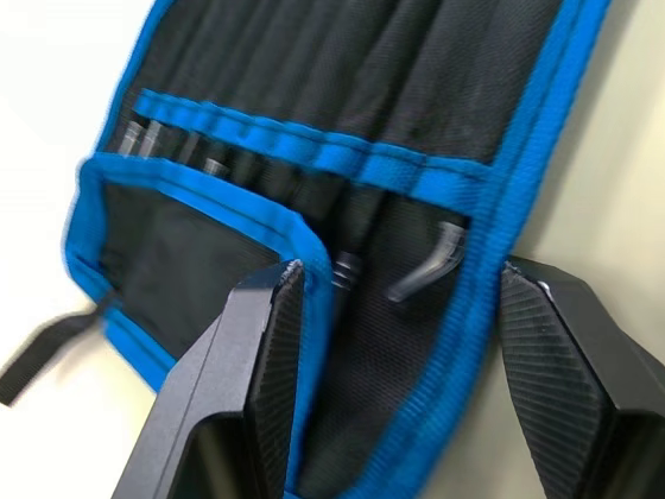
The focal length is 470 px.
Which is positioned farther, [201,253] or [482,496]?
[201,253]

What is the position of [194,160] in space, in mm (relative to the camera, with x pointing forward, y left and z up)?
(169, 50, 32)

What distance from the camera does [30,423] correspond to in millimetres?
208

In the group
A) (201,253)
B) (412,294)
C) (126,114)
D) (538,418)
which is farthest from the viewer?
(126,114)

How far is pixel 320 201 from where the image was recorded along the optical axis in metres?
0.119

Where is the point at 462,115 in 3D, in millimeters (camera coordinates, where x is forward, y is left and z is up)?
(99, -28, 29)

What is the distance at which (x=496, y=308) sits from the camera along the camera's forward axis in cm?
9.1

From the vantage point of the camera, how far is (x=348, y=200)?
114mm

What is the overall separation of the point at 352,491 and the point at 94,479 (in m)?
0.120

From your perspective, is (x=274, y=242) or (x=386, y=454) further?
(x=274, y=242)

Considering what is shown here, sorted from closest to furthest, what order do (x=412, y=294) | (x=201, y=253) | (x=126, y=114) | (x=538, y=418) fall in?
1. (x=538, y=418)
2. (x=412, y=294)
3. (x=201, y=253)
4. (x=126, y=114)

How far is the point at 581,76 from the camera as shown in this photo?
3.62 inches

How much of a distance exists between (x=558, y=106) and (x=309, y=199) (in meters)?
0.062

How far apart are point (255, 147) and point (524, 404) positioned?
102 millimetres

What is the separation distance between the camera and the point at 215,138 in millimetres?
160

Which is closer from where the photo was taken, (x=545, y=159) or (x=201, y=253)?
(x=545, y=159)

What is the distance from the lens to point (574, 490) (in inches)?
2.49

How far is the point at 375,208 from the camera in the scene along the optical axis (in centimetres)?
10.8

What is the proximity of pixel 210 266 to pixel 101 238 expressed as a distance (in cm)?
8.7

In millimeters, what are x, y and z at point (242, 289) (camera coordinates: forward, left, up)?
(79, 15, -7)

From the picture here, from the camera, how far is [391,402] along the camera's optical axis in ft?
0.312

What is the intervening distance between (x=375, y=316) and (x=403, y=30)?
7.4 centimetres
